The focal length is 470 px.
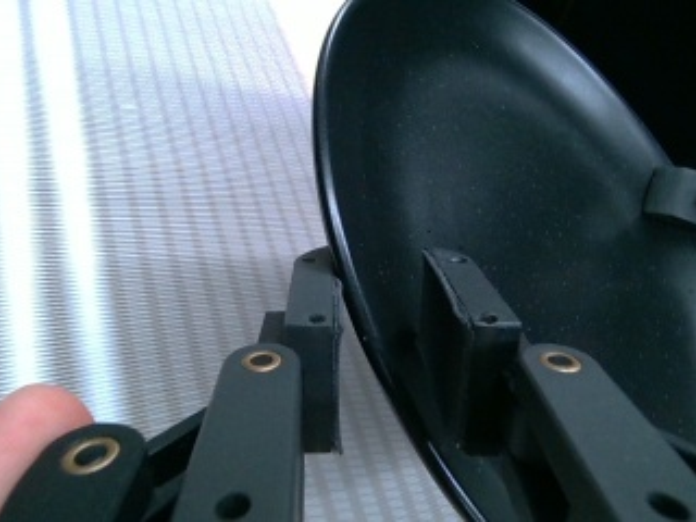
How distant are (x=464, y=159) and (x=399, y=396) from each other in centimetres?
11.7

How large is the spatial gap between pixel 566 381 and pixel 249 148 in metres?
0.238

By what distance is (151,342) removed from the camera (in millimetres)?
189

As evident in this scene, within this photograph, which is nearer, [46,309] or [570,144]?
[46,309]

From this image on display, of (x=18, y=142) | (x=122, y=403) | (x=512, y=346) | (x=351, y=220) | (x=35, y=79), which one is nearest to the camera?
(x=512, y=346)

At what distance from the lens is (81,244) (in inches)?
7.66

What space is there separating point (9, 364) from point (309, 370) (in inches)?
5.54

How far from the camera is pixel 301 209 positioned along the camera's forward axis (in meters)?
0.267

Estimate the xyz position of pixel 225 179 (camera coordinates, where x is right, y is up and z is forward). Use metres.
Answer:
(-0.066, 0.043, 0.250)

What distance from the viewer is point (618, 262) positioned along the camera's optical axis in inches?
7.88

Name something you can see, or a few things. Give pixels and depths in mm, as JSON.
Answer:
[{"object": "plate", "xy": [553, 207], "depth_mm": 198}]

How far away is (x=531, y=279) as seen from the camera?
0.580 ft

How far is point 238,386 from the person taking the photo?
0.064 meters

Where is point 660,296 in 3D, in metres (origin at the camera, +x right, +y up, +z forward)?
(0.131, -0.015, 0.199)

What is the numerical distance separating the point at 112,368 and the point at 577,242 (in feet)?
0.628

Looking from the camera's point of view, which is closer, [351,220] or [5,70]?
[351,220]

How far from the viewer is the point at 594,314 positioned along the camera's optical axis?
0.182 m

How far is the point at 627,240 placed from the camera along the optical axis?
0.207 m
